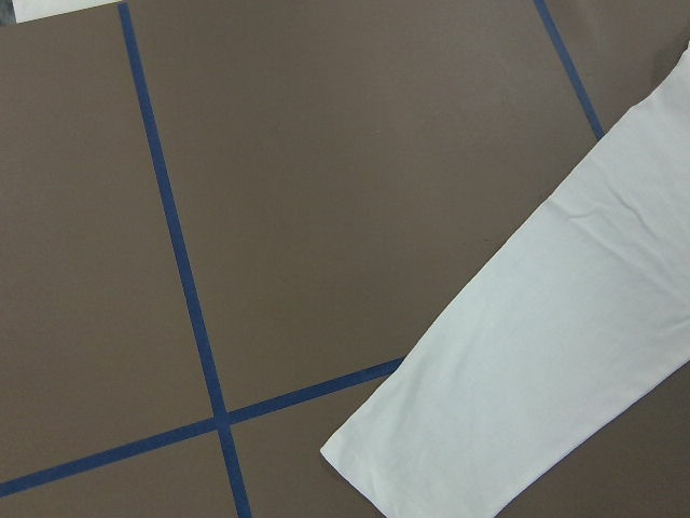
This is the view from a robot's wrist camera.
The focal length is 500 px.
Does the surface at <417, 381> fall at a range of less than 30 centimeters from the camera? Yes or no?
No
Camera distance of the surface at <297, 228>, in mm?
Around 437 millimeters
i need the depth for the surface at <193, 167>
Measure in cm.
Around 44.4 centimeters
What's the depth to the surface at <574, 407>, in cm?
Around 41.4 centimeters
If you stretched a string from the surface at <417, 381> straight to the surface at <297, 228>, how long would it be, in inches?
Around 6.5 inches
